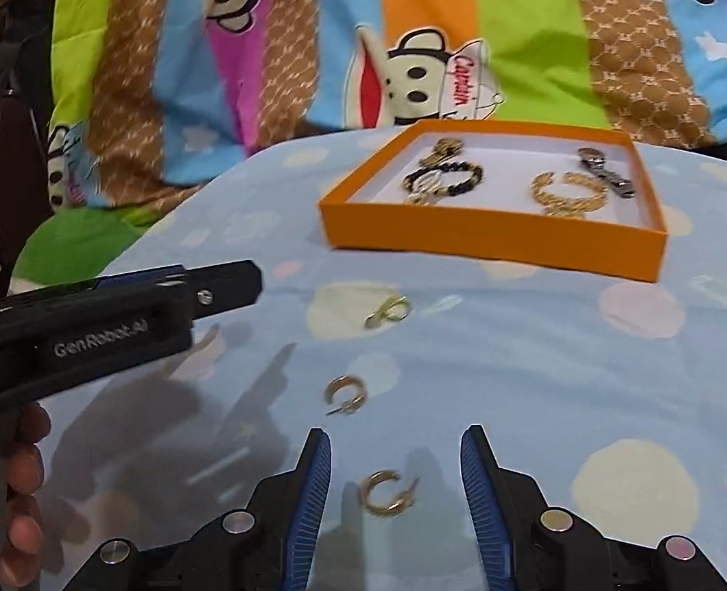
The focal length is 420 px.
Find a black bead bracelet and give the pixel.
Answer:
[448,176]

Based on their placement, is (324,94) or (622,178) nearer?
(622,178)

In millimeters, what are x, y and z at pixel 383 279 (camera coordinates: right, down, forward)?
(11, -9, 240)

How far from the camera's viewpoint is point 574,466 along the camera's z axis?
0.419 feet

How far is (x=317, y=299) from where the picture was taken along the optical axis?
239 mm

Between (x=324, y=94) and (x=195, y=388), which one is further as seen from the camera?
(x=324, y=94)

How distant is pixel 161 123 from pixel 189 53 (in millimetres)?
121

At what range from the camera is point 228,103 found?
2.098ft

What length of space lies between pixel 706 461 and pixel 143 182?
2.422ft

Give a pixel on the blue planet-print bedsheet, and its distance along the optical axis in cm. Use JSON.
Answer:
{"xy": [633, 396], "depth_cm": 14.3}

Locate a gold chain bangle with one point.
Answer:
[568, 193]

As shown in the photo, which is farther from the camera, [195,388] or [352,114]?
[352,114]

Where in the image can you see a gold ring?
[387,310]

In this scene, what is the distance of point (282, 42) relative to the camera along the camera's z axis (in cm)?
60.9

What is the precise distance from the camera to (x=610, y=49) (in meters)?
0.41

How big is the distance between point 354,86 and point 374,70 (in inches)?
1.47

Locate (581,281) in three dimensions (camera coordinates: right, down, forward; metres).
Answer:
(0.115, -0.009, 0.205)

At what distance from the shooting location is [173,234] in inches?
14.64

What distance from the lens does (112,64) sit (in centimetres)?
51.2

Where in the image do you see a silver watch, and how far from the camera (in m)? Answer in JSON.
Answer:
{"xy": [602, 169], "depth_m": 0.305}

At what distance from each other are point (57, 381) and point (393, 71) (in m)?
0.54

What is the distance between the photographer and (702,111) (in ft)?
1.12
